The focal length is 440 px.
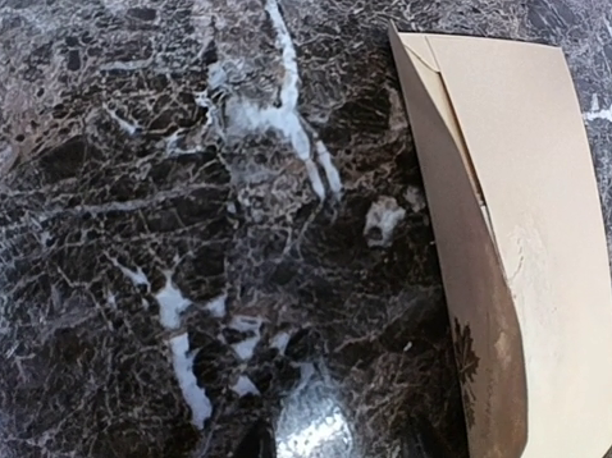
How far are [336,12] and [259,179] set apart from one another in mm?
61

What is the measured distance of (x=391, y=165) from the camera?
0.134 meters

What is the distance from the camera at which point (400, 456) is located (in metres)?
0.131

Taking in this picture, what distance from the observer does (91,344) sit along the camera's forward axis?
97mm

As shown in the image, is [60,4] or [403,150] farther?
[403,150]

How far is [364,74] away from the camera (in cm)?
13.2

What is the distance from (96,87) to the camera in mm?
99

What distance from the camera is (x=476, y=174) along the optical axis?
14.4cm

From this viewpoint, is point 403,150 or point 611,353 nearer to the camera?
point 403,150

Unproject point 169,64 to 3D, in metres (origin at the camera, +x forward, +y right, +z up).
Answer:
(0.107, -0.037, 0.043)

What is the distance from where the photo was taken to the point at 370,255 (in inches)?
5.09

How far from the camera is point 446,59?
145 millimetres

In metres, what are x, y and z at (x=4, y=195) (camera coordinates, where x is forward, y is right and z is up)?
(0.089, -0.073, 0.007)

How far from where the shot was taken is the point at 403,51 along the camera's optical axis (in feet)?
0.436

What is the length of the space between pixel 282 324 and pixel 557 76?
0.559ft

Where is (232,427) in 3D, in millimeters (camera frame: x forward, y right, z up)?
(110, -20, -54)

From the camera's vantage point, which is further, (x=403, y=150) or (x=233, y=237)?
(x=403, y=150)

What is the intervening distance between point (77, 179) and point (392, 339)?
0.328 feet

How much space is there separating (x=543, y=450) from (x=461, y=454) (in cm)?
5.2

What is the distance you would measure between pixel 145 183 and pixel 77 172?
1.8 cm

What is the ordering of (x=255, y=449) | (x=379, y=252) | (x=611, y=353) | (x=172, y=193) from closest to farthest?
(x=255, y=449)
(x=172, y=193)
(x=379, y=252)
(x=611, y=353)

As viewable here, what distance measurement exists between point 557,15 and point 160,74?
0.200 meters

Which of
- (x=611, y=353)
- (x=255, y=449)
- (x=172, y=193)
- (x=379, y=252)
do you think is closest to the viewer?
(x=255, y=449)
